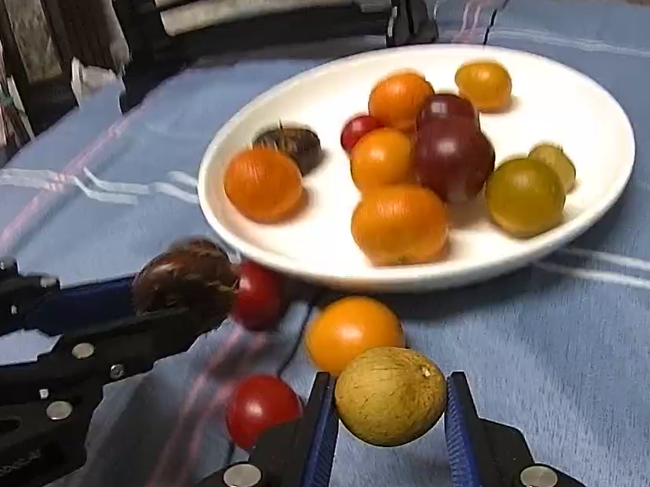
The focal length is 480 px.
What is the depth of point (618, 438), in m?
0.153
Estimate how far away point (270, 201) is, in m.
0.250
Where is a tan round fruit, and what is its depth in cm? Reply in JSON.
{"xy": [390, 396], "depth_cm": 10.7}
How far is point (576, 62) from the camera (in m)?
0.391
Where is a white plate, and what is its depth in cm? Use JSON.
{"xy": [608, 125], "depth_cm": 25.7}
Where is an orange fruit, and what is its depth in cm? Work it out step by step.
Location: (355, 333)
Edge pixels: (306, 352), (393, 313)
Size in pixels = sqrt((393 - 306)^2 + (352 - 313)^2) = 95 px
Physical size: about 3.7 cm
Distance = focal length * physical size / size in pixels = 480 * 3.7 / 95 = 18.7 cm
